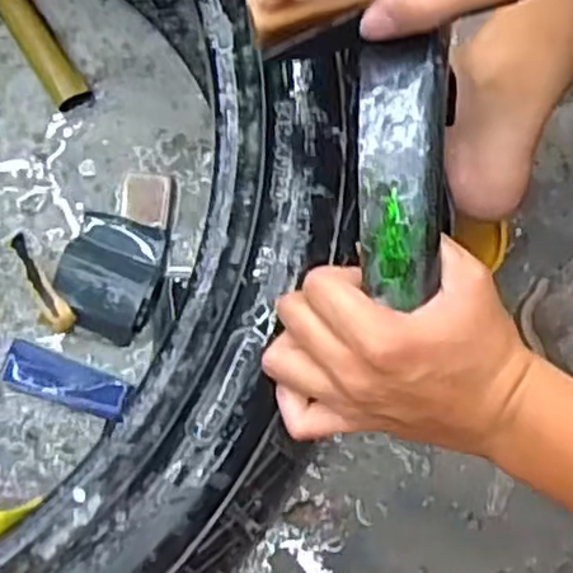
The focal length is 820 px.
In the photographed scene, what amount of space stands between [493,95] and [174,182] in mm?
281

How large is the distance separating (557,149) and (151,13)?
0.35 m

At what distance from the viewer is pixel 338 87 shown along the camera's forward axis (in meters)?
0.42

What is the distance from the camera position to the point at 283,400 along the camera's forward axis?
38.3cm

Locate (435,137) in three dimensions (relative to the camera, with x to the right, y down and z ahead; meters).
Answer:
(0.062, -0.062, 0.340)

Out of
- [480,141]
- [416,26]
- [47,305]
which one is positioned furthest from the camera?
[47,305]

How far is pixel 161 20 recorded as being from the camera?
661mm

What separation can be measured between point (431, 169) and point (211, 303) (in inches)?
5.21

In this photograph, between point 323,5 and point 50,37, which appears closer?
point 323,5

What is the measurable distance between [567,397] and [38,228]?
46.1 centimetres

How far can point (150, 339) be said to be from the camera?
64.3cm

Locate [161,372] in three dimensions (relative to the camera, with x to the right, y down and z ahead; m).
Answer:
(-0.062, 0.043, 0.409)

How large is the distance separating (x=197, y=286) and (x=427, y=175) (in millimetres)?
136

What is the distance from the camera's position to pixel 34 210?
2.184 ft

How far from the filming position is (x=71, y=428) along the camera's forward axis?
0.64m

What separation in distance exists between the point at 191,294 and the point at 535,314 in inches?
12.80

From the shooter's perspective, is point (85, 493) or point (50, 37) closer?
point (85, 493)

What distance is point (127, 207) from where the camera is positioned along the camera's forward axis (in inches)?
25.82

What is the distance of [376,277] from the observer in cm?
35.1

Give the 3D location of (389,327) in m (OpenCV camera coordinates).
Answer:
(0.043, 0.017, 0.340)

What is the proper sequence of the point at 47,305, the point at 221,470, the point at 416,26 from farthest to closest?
the point at 47,305
the point at 221,470
the point at 416,26

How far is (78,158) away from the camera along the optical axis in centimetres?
67.4

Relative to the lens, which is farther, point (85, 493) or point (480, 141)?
point (480, 141)
